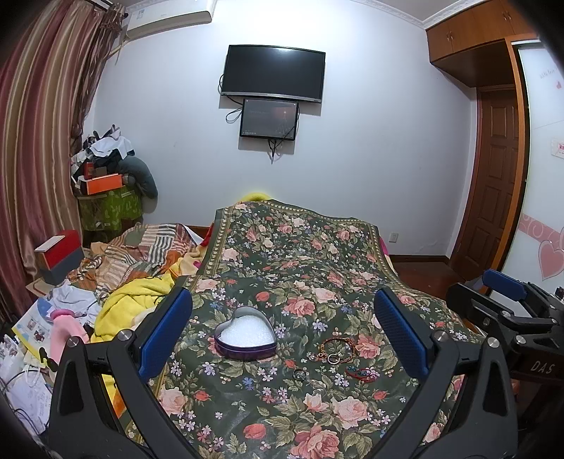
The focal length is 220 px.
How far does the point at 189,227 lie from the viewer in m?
1.056

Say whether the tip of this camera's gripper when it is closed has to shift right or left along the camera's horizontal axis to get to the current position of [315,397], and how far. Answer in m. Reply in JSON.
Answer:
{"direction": "right", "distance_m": 0.045}

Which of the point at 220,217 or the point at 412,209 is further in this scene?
the point at 412,209

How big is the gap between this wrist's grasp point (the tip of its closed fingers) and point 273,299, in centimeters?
29.6

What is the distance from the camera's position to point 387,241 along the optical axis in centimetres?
182.2

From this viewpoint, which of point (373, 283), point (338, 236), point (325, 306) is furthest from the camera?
point (338, 236)

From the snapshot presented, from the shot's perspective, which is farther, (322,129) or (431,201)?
(431,201)

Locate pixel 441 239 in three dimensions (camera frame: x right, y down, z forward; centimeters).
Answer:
(168.0, 12.9, 185.7)

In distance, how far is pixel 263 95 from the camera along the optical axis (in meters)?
1.300

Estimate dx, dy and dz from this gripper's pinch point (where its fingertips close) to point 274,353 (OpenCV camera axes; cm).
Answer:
(-1.4, 16.4, 17.1)

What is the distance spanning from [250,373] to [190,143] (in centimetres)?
158.9

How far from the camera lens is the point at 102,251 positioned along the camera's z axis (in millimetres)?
702

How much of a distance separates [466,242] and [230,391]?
233.3 cm

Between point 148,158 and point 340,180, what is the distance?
1.544 metres

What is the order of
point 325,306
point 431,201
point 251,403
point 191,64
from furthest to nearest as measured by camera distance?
point 431,201 > point 191,64 > point 325,306 > point 251,403

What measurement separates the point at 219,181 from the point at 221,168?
9.8cm

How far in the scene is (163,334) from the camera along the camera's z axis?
0.071m

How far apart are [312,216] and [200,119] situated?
1143 mm

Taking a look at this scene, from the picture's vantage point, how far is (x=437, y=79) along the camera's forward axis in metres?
1.284

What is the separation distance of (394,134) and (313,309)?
165.9 cm

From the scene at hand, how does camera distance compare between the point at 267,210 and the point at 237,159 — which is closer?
the point at 267,210

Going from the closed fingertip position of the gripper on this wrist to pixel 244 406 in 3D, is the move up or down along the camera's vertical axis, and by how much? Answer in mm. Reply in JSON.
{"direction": "down", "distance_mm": 192}

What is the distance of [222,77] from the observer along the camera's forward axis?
1279 mm

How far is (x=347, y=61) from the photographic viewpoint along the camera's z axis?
1267mm

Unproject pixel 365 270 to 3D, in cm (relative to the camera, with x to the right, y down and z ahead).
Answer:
(31.1, 16.5, 77.3)

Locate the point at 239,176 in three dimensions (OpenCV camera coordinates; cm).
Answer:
(-32.6, -37.8, 156.0)

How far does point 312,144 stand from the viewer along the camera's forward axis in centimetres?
150.0
